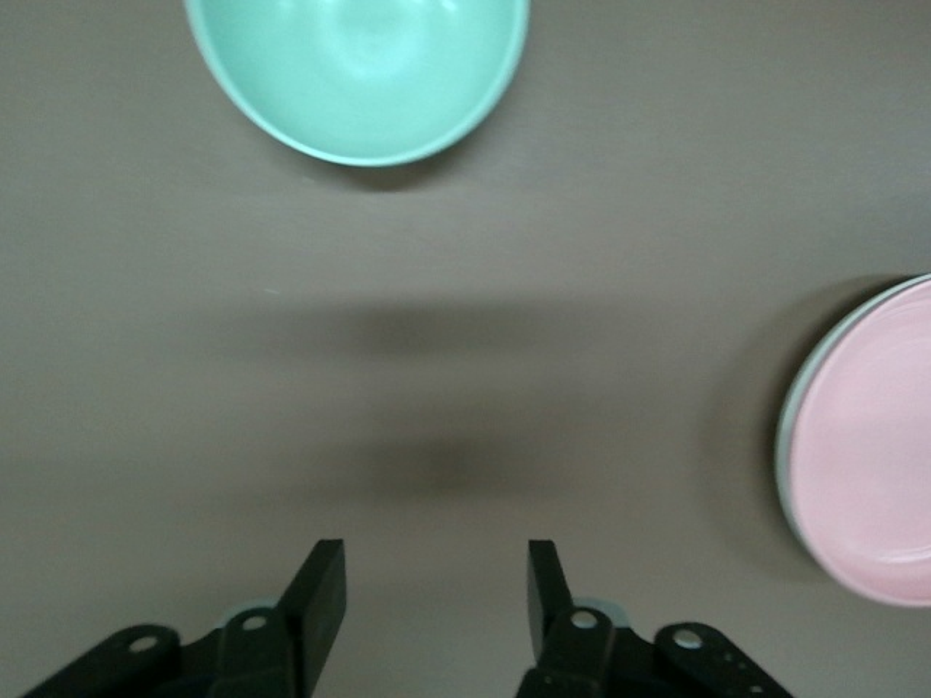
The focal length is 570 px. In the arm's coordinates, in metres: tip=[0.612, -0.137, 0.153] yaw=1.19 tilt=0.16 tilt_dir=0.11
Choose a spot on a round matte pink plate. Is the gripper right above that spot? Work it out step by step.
Round matte pink plate: at (854, 428)
Spot straight below the gripper: (429, 401)
Error right in the picture ≈ 0.251 m
Error up in the picture ≈ -0.027 m
Picture right, in the arm's axes = (cos(yaw), sin(yaw)) = (cos(1.19), sin(1.19)) = (0.372, 0.928)
Picture up, in the arm's axes = (-sin(yaw), cos(yaw)) = (-0.928, 0.372)
Move = error right · picture right + error up · picture up = 0.251 · (0.372, 0.928) + (-0.027) · (-0.928, 0.372) = (0.118, 0.223) m
Target = tip + move = (0.612, -0.137) + (0.118, 0.223) = (0.730, 0.086) m
Distance to move = √(0.118² + 0.223²) = 0.252 m
Lined up (within 0.02 m)? 0.252 ≥ 0.02, so no
